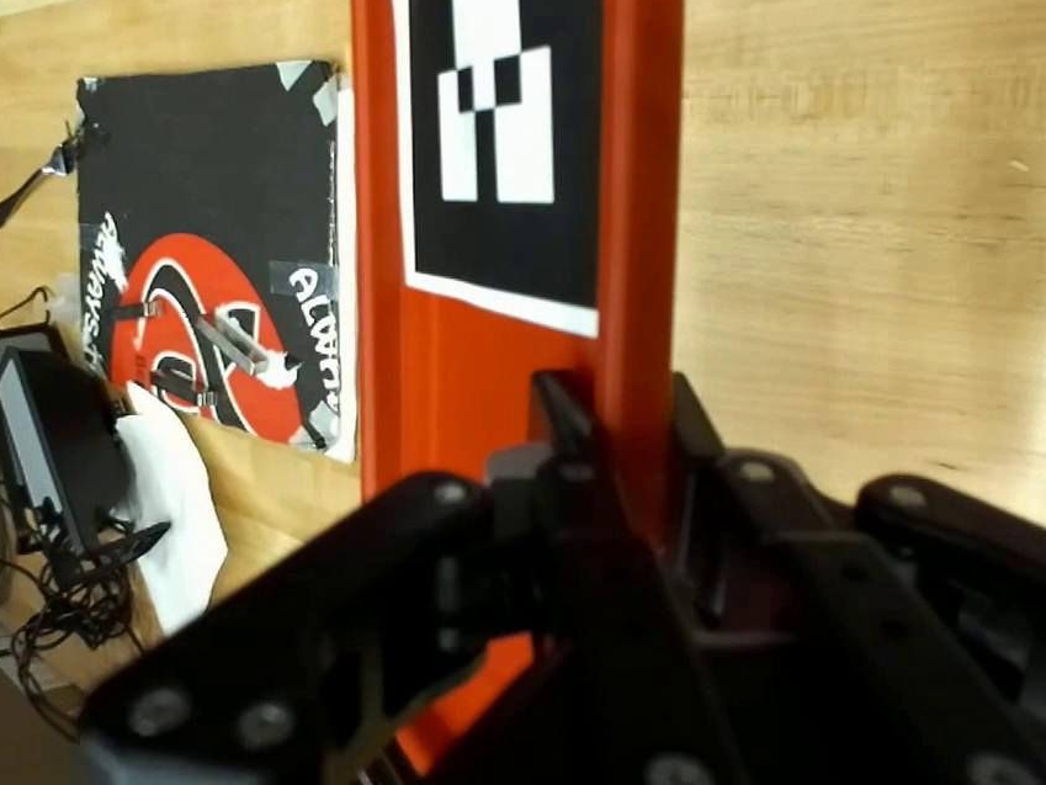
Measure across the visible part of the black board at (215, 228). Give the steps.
Actual size ≈ 21.6 cm
Endpoints: (208, 71), (224, 425)
Apparent size = √((224 − 208)² + (425 − 71)²) = 354 px
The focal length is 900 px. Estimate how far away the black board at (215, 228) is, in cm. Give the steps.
Depth = focal length × actual size ÷ apparent size = 900 × 21.6 ÷ 354 = 54.9 cm
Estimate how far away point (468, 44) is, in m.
0.20
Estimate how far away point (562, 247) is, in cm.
17.0
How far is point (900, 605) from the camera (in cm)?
9.3
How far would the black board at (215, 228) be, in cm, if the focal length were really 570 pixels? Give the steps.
Depth = focal length × actual size ÷ apparent size = 570 × 21.6 ÷ 354 = 34.8 cm
